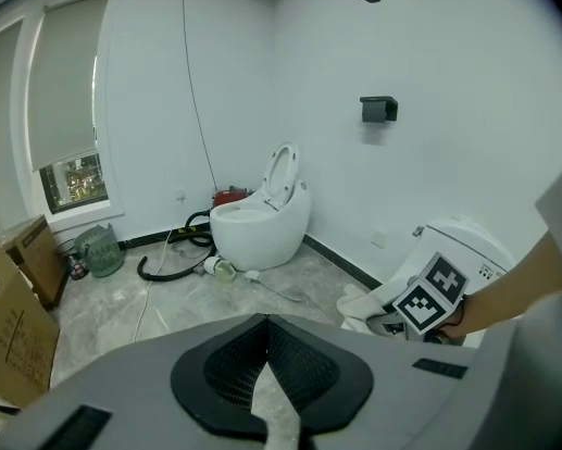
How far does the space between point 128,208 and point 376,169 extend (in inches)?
75.05

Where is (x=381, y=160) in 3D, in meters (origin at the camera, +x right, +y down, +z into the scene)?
(0.574, -0.368, 0.835)

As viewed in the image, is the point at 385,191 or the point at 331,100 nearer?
the point at 385,191

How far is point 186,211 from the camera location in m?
1.420

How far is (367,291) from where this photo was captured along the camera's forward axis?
1011 mm

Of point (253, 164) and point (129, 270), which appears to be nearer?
point (129, 270)

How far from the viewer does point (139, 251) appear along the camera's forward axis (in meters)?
1.155

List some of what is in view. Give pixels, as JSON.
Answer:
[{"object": "toilet", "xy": [467, 246]}]

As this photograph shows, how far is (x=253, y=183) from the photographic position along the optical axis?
1698mm

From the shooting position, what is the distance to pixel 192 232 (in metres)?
1.388

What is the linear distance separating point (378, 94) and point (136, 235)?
6.987 feet

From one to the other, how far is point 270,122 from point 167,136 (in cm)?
98.8

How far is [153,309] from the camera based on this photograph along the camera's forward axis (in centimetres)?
70.6

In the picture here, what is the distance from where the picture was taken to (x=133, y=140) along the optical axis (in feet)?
3.061

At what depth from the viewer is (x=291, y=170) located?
0.932 metres

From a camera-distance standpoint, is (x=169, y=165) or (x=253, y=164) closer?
(x=169, y=165)

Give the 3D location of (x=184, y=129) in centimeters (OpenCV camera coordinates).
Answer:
(-81.0, -82.8, 114.6)

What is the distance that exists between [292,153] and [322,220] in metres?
0.598
